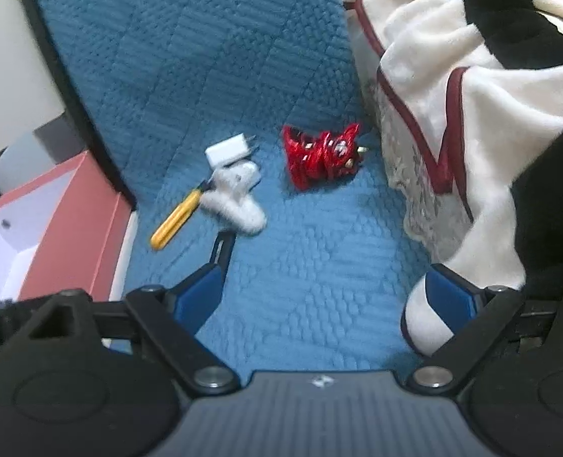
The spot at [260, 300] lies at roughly 37 centimeters from the camera.
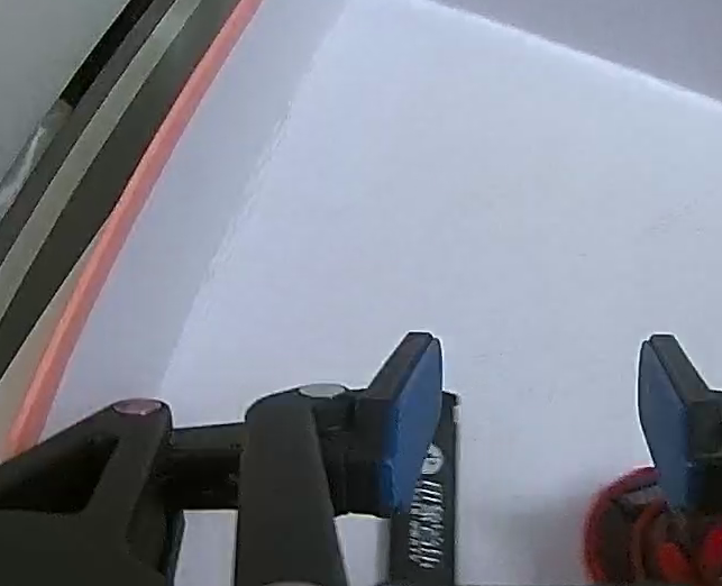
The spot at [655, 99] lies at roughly 42 centimeters from the camera.
